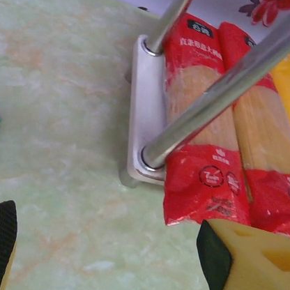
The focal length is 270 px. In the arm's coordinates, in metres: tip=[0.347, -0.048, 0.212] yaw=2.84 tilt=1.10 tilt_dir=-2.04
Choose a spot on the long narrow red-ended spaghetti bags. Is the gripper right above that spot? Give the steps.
Long narrow red-ended spaghetti bags: pixel (200, 144)
Spot straight below the gripper: (42, 267)
Gap right in the picture ≈ 0.119 m
Gap up in the picture ≈ 0.100 m
Picture right, in the arm's axes = (cos(yaw), sin(yaw)) = (cos(2.84), sin(2.84)) = (-0.955, 0.297)
Picture up, in the arm's axes = (-sin(yaw), cos(yaw)) = (-0.297, -0.955)
Move = gap right × picture right + gap up × picture up = 0.119 × (-0.955, 0.297) + 0.100 × (-0.297, -0.955) = (-0.143, -0.060) m
Target = tip + move = (0.347, -0.048) + (-0.143, -0.060) = (0.204, -0.108) m
Length of the move = √((-0.143)² + (-0.060)²) = 0.155 m
Lined up (within 0.02 m)? 0.155 ≥ 0.02, so no
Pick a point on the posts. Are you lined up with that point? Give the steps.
Posts: pixel (245, 75)
Spot straight below the gripper: (42, 267)
Gap right in the picture ≈ 0.078 m
Gap up in the picture ≈ 0.085 m
Picture right, in the arm's axes = (cos(yaw), sin(yaw)) = (cos(2.84), sin(2.84)) = (-0.955, 0.297)
Picture up, in the arm's axes = (-sin(yaw), cos(yaw)) = (-0.297, -0.955)
Move = gap right × picture right + gap up × picture up = 0.078 × (-0.955, 0.297) + 0.085 × (-0.297, -0.955) = (-0.100, -0.058) m
Target = tip + move = (0.347, -0.048) + (-0.100, -0.058) = (0.247, -0.106) m
Length of the move = √((-0.100)² + (-0.058)²) = 0.116 m
Lined up (within 0.02 m)? 0.116 ≥ 0.02, so no
